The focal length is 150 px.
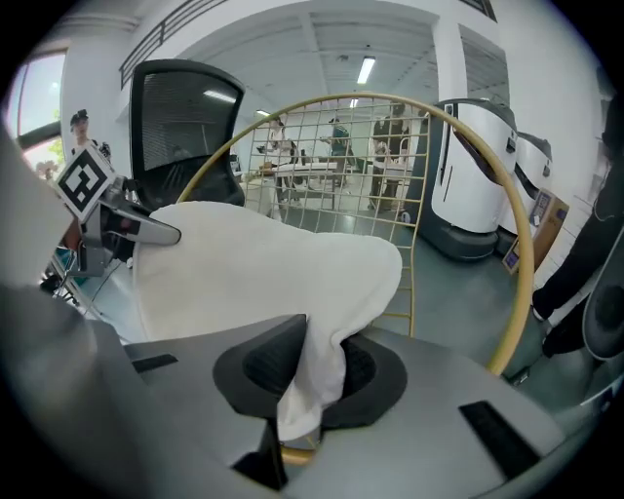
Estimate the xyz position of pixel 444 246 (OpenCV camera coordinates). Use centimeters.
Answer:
(85.4, 0.2, 78.8)

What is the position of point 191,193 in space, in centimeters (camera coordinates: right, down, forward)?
(-46.9, -20.1, 45.1)

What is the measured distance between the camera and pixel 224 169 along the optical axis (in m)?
0.60

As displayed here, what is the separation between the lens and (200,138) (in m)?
0.40

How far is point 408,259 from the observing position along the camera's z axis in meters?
0.83

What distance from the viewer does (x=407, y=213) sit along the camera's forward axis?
1.15 m

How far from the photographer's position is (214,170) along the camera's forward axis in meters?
0.55

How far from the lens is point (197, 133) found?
37.5 centimetres

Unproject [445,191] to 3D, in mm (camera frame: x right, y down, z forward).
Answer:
(851, -354, 742)

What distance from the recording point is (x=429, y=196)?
0.88 m

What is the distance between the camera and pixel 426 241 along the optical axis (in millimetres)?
972

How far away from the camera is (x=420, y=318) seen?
1.639ft

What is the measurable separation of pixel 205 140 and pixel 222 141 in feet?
0.34
